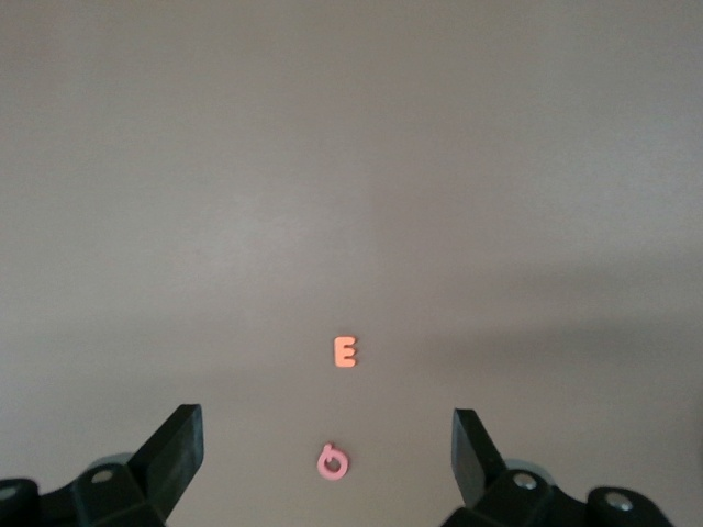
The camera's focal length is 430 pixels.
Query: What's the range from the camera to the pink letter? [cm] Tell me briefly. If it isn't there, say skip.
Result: About 46.0 cm from the camera.
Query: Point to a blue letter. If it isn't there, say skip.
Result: skip
